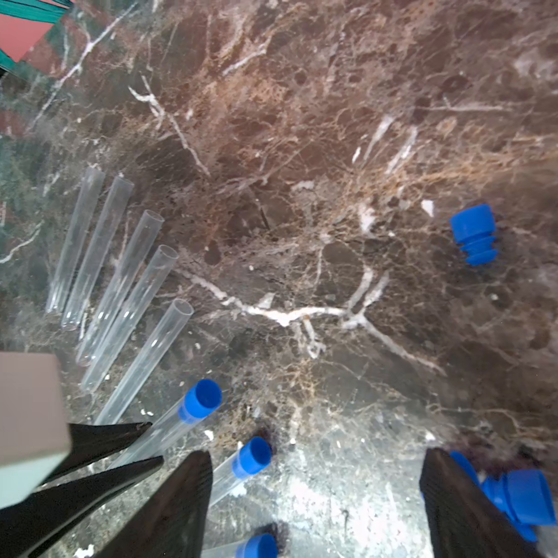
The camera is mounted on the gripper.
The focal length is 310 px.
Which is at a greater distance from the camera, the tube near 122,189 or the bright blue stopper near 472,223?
the tube
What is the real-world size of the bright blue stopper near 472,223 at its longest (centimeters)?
Approximately 2.1 cm.
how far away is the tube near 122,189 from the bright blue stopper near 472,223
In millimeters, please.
roughly 290 mm
